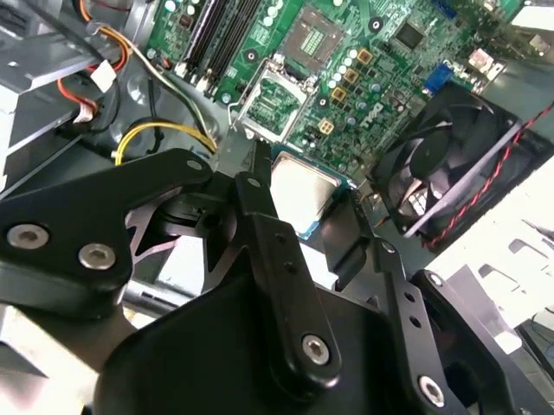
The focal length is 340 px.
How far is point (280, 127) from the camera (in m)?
0.325
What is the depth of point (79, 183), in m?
0.079
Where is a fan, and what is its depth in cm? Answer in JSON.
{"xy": [439, 163], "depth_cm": 22.2}
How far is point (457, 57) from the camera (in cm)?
29.0
